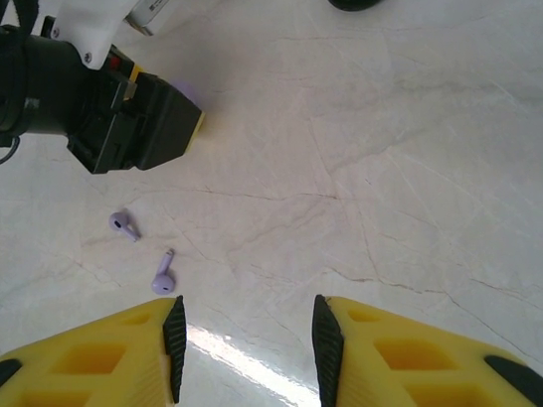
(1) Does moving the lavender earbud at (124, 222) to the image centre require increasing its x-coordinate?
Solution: Yes
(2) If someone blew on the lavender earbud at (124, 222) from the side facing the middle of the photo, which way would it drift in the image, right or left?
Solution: Left
